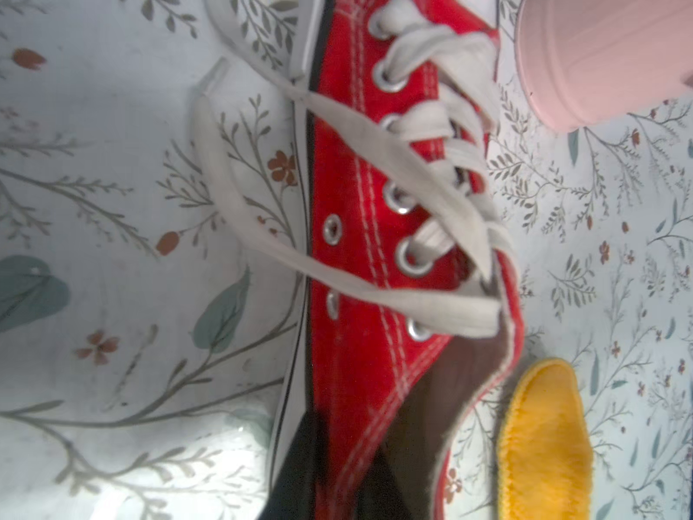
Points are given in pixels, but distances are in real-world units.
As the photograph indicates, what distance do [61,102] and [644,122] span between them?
0.404 m

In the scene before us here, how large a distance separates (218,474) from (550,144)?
10.17 inches

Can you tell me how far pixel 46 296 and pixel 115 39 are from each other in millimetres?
79

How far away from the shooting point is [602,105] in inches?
7.03

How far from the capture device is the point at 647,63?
151 mm

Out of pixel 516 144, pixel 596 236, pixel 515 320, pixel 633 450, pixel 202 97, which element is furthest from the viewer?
pixel 633 450

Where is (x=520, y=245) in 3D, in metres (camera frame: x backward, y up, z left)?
(-0.192, 0.009, -0.110)

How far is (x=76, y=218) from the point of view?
0.284 feet

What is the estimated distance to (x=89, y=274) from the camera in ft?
0.290

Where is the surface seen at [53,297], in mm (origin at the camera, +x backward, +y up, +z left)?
(-84, -11, 90)

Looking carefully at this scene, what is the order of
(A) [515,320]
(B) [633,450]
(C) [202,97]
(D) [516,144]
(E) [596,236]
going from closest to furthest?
(A) [515,320]
(C) [202,97]
(D) [516,144]
(E) [596,236]
(B) [633,450]

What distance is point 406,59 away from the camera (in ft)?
0.265

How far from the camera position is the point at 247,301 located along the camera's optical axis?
11.2 centimetres

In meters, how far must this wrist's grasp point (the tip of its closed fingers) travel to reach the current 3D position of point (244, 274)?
0.060

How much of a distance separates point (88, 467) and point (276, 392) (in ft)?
0.205

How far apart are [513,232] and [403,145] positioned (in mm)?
147

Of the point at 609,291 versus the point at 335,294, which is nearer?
the point at 335,294

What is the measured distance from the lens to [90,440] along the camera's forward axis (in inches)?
3.51

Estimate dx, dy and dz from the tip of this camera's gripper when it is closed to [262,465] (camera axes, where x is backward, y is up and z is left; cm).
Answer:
(-2.1, -2.7, 2.9)

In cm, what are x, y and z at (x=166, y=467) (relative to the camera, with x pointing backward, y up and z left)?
(-10.0, -6.9, 6.4)

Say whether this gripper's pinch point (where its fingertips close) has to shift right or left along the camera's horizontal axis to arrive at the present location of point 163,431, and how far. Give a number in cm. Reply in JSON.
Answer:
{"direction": "left", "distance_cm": 6.0}

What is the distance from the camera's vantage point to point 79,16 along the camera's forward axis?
0.086 m

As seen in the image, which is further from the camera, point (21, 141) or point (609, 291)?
point (609, 291)

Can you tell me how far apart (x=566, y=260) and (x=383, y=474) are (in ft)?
0.708

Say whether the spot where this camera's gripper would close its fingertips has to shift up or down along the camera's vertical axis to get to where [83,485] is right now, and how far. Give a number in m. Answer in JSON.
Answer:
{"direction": "down", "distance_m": 0.017}

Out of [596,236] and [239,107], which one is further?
[596,236]

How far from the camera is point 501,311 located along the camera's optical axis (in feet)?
0.231
